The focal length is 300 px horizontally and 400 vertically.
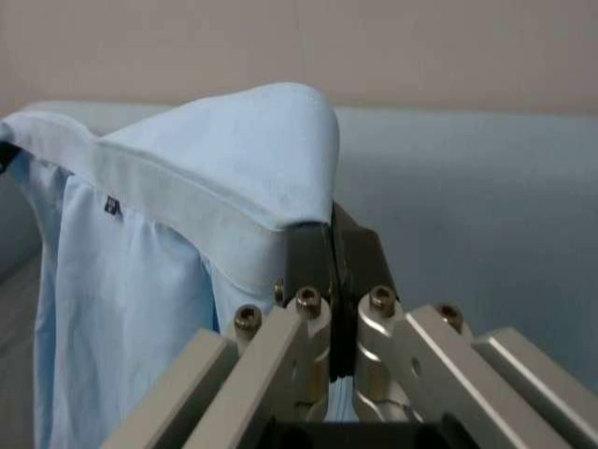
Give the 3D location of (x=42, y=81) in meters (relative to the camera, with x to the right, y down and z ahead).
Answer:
(-0.964, -0.409, 1.140)

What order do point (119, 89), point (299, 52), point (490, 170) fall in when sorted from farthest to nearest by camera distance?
point (119, 89), point (299, 52), point (490, 170)

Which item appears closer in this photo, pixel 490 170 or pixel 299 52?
pixel 490 170

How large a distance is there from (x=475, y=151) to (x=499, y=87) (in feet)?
0.394

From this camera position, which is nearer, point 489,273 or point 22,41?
point 489,273

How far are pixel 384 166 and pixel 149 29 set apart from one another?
0.669 m

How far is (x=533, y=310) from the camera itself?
540 mm

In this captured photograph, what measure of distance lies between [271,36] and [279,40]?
0.020 m

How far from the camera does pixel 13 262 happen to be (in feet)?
3.580

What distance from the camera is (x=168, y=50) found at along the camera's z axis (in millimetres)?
799

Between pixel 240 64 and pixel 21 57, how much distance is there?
98.6 cm

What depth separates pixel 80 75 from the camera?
40.15 inches

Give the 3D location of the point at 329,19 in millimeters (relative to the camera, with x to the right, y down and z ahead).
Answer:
(65, -299, 584)

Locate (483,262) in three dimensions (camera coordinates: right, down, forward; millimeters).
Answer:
(337, 49, 540)

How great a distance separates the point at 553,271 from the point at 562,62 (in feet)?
0.819

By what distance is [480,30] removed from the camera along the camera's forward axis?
49.0 centimetres

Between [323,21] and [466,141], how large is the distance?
0.314 m

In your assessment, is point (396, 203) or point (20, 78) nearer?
point (396, 203)

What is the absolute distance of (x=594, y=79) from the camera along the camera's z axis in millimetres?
464

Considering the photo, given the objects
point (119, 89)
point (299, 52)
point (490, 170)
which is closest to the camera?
point (490, 170)

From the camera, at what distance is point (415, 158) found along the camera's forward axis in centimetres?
51.7

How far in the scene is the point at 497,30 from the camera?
1.580 ft

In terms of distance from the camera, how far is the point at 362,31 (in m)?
0.569
